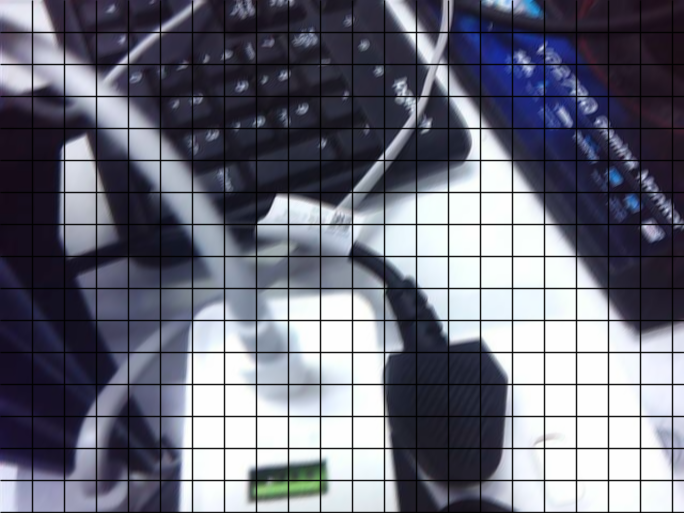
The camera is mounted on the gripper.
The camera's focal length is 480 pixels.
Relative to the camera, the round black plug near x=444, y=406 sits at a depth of 0.131 m.
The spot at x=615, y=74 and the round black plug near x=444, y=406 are 0.205 m apart.
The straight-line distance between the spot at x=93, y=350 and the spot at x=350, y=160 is 0.119 m.
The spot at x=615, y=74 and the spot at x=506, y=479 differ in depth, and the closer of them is the spot at x=506, y=479.
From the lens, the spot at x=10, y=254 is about 0.108 m away.
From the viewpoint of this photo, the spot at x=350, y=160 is 0.198 m away.
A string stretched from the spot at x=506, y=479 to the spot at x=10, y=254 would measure 0.136 m.
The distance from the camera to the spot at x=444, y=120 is 0.210 m.
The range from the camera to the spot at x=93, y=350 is 0.117 m.
